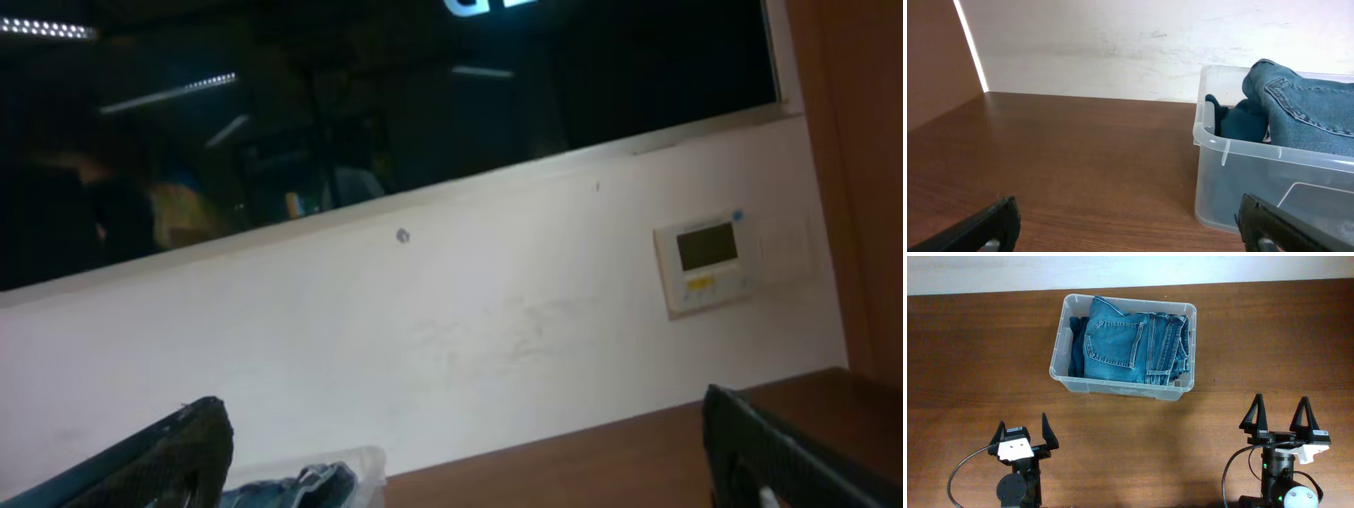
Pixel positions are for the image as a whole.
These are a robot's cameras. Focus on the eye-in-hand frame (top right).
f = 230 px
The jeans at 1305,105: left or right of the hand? right
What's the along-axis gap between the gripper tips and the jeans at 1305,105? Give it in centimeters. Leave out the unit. 18.3
